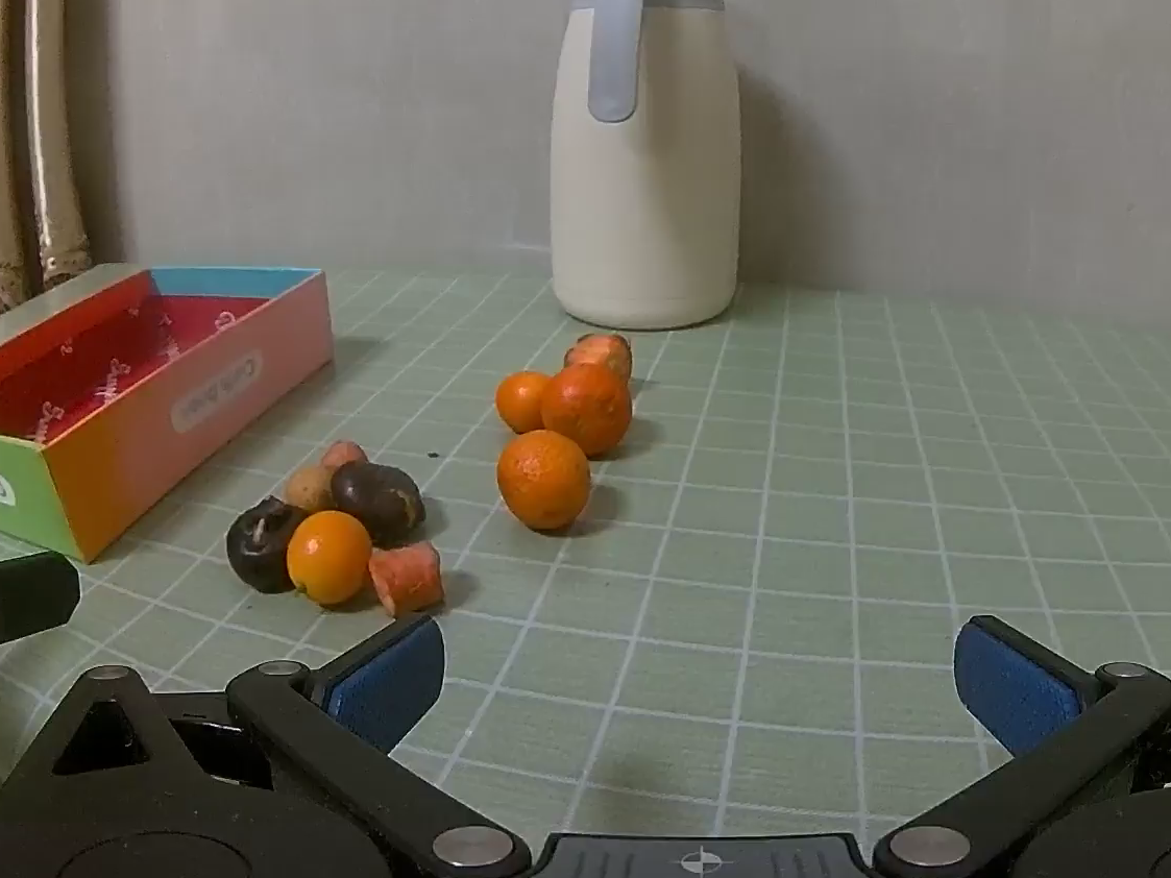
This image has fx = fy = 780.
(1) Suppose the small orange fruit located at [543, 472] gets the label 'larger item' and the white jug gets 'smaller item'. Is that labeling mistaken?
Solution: Yes
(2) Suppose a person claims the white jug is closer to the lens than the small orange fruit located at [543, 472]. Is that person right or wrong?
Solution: Wrong
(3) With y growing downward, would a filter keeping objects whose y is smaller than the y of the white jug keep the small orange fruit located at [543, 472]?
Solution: No
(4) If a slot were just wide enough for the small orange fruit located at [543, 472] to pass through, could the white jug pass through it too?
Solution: No
